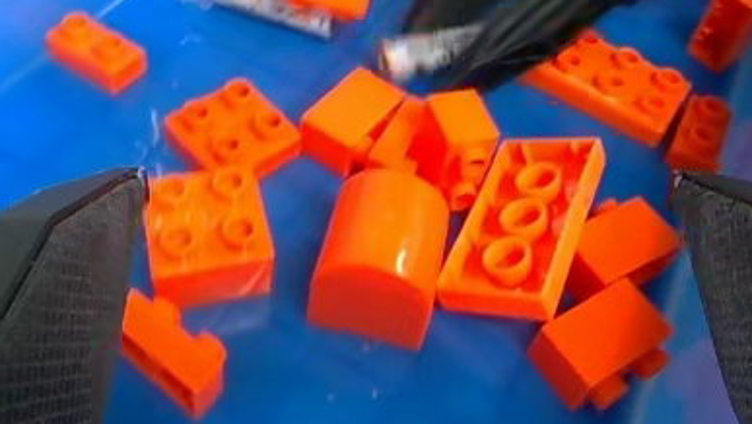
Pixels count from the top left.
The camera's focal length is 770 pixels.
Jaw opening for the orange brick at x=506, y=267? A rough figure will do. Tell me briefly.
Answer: Just about 28 mm.
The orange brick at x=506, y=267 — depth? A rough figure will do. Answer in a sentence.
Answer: It's roughly 195 mm from the lens.
